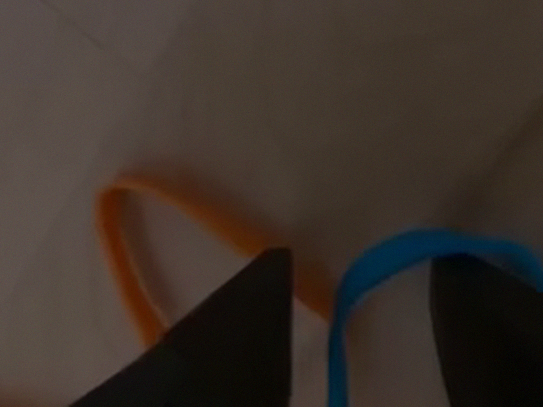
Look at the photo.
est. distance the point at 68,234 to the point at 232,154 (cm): 3.4
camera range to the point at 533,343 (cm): 7.3
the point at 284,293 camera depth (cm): 8.8
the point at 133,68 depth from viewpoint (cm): 10.7
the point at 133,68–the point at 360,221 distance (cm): 4.2
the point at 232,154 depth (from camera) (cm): 10.8
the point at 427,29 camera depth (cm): 9.3
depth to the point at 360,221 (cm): 10.7
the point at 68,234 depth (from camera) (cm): 12.2
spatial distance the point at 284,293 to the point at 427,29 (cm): 4.0
